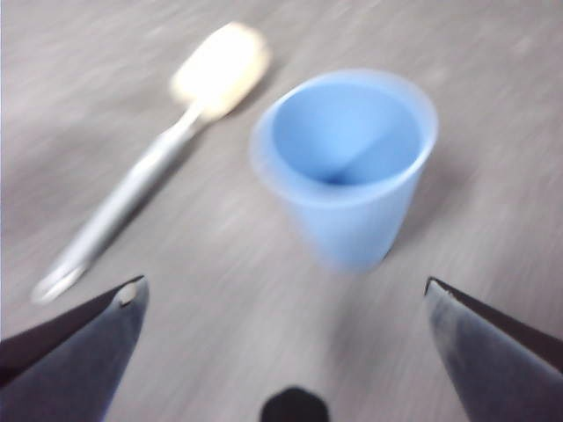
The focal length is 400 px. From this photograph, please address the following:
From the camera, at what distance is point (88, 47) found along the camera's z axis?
460mm

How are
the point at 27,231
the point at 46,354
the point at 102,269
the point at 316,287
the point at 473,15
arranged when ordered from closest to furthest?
1. the point at 46,354
2. the point at 316,287
3. the point at 102,269
4. the point at 27,231
5. the point at 473,15

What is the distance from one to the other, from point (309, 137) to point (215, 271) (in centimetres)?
11.6

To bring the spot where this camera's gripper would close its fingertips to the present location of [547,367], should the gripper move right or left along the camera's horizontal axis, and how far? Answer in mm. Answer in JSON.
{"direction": "right", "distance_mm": 53}

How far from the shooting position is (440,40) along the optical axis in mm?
380

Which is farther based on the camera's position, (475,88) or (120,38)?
(120,38)

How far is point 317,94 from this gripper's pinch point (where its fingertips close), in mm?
126

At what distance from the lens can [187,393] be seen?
0.241 m

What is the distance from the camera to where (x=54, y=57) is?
0.460m

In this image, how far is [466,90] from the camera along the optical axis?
340 millimetres

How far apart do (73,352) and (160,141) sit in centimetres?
25.4

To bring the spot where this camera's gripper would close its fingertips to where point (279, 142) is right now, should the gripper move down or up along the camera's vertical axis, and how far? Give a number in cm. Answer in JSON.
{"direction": "up", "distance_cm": 6.2}

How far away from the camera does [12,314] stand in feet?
0.944

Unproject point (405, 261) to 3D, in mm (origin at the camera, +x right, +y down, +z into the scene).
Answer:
(78, 35, 265)

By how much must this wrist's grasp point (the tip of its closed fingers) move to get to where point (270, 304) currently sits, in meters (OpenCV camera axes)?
(-0.012, 0.037, 0.129)

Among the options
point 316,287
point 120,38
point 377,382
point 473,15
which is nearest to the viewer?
point 377,382

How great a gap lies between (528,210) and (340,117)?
0.148 m

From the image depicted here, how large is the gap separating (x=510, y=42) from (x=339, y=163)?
0.769ft

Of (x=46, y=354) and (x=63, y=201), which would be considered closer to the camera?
(x=46, y=354)

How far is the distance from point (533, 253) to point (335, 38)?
0.274 metres

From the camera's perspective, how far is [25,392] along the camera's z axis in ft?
0.249

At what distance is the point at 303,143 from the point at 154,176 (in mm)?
140

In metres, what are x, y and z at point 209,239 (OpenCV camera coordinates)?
(-0.059, 0.022, 0.296)

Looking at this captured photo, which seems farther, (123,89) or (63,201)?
(123,89)

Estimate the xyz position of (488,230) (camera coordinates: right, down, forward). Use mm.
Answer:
(134, 14, 268)

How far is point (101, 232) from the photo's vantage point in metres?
0.294

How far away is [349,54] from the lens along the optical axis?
38.8 cm
